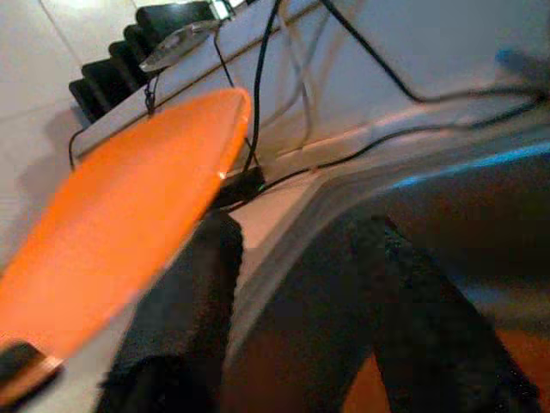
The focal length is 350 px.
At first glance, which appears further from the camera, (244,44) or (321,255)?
(244,44)

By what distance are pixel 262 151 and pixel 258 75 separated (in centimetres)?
15.2

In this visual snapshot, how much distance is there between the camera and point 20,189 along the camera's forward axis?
72.2cm

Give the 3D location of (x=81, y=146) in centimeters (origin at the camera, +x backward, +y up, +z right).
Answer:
(-77.4, 13.4, -43.6)

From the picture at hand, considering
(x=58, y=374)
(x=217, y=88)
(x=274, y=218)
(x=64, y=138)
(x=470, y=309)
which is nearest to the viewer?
(x=470, y=309)

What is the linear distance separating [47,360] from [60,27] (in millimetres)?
932

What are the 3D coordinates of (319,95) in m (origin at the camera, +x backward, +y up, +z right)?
(-0.437, 0.140, 0.058)

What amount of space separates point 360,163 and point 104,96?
22.37 inches

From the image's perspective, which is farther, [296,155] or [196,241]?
[296,155]

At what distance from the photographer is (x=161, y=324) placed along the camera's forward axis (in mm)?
60

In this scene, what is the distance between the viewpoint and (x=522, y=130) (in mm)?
317

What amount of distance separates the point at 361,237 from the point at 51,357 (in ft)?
0.511

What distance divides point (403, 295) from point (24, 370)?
0.557 feet

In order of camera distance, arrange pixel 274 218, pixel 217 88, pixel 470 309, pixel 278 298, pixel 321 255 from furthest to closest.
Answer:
1. pixel 217 88
2. pixel 274 218
3. pixel 321 255
4. pixel 278 298
5. pixel 470 309

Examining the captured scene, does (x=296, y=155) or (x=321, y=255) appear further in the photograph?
(x=296, y=155)

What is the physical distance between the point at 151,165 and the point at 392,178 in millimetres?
247

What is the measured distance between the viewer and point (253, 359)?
257 mm

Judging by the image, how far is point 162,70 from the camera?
53.7cm

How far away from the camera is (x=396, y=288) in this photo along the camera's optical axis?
70 millimetres

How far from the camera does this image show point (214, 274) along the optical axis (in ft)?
0.239

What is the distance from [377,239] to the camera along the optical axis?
8.6cm

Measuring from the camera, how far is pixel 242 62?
1.514 ft

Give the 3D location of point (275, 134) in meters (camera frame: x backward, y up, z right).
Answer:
(-0.506, 0.104, 0.002)
